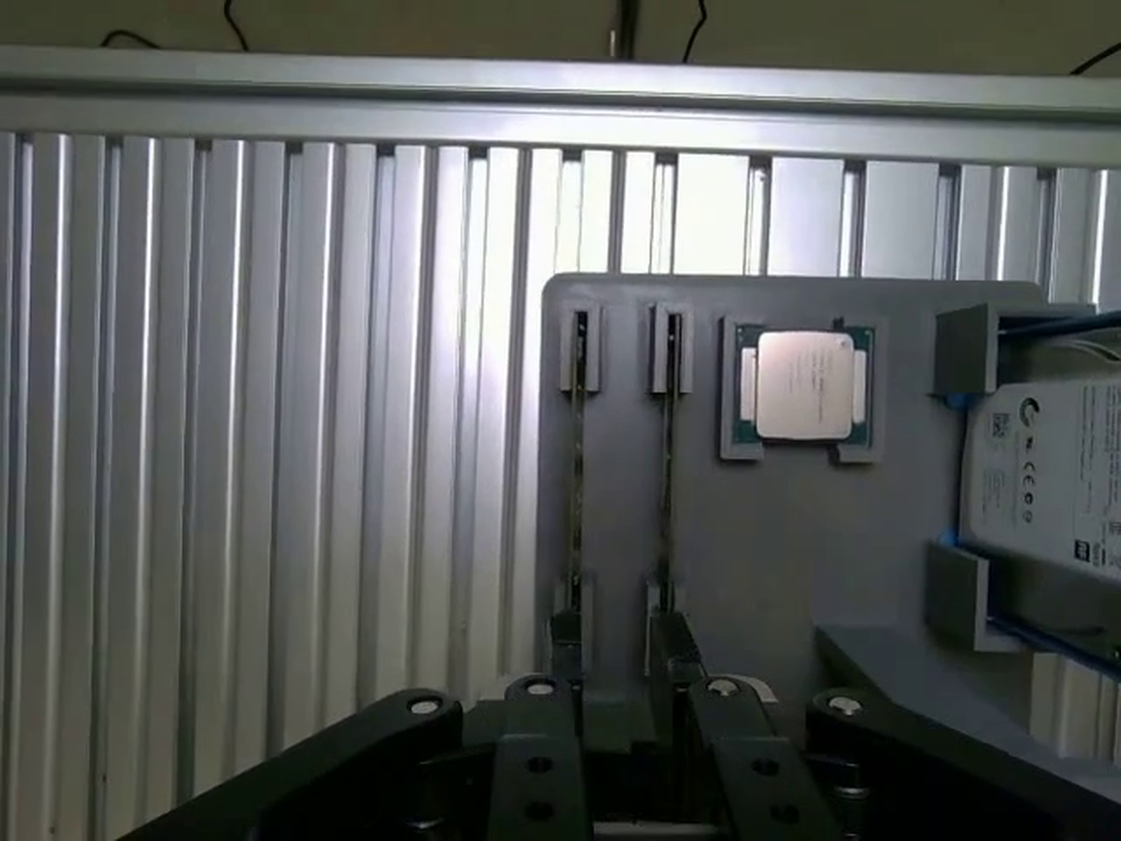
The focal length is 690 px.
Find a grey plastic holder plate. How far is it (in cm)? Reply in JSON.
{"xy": [796, 542], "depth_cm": 28.4}
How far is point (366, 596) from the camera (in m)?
0.30
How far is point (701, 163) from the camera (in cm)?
29.0
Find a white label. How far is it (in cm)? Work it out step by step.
Pixel: (1041, 491)
Edges: (1041, 382), (1041, 558)
Span in pixels = 558 - 382 = 176 px
Actual span: about 5.9 cm
Distance = focal length * actual span / span in pixels = 690 * 5.9 / 176 = 23.1 cm
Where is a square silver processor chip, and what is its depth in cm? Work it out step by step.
Pixel: (808, 368)
Edges: (804, 332), (804, 438)
Span in pixels = 438 - 332 = 106 px
Actual span: about 4.2 cm
Distance = focal length * actual span / span in pixels = 690 * 4.2 / 106 = 27.3 cm
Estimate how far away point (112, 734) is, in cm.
30.3
